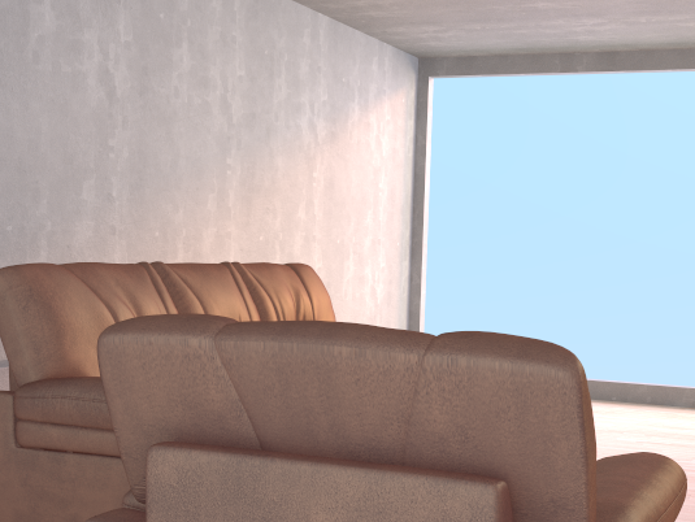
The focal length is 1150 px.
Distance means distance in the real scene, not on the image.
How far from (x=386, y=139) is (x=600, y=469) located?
240 inches

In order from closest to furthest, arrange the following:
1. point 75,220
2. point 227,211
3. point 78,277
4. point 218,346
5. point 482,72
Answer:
1. point 218,346
2. point 78,277
3. point 75,220
4. point 227,211
5. point 482,72

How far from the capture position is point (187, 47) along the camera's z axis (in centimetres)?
585

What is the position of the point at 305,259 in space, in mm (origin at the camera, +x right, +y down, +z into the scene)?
(-256, -10, 7140)

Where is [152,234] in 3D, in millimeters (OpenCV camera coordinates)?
(-943, -127, 5615)

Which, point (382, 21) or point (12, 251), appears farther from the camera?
point (382, 21)

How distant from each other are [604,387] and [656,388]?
37 centimetres

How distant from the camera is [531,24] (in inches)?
287

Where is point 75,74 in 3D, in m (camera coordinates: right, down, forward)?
(-1.17, -0.80, 5.05)

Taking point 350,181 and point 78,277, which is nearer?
point 78,277

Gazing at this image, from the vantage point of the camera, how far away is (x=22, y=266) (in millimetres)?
3444

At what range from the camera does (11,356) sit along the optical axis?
3.36 meters

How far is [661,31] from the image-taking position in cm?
737

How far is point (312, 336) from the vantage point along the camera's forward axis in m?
1.81

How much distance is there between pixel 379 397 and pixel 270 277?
2.97m

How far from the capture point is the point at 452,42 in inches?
316

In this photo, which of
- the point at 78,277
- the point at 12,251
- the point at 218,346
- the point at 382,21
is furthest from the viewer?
the point at 382,21

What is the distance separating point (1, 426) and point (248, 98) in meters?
3.40

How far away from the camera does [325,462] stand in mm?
1804

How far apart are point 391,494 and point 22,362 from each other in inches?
74.4

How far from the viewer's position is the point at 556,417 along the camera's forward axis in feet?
5.49

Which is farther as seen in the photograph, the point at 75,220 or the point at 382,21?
the point at 382,21

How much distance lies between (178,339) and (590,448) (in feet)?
2.25
